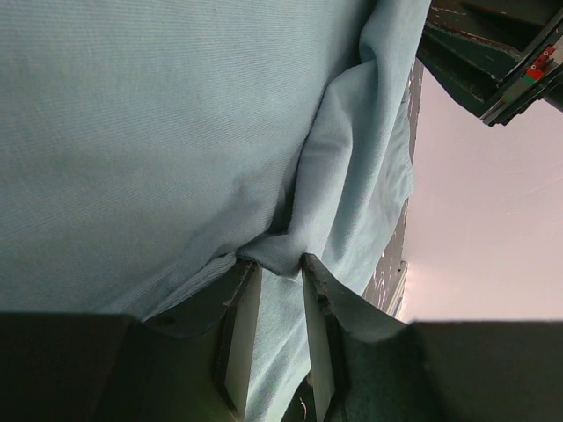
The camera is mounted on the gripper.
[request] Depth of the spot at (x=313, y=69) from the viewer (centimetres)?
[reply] 16.8
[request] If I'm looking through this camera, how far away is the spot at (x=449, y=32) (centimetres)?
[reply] 20.3
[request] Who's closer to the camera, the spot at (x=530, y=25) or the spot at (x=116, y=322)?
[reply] spot at (x=116, y=322)
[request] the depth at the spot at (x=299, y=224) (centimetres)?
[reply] 15.9
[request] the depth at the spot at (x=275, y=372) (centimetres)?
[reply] 20.0
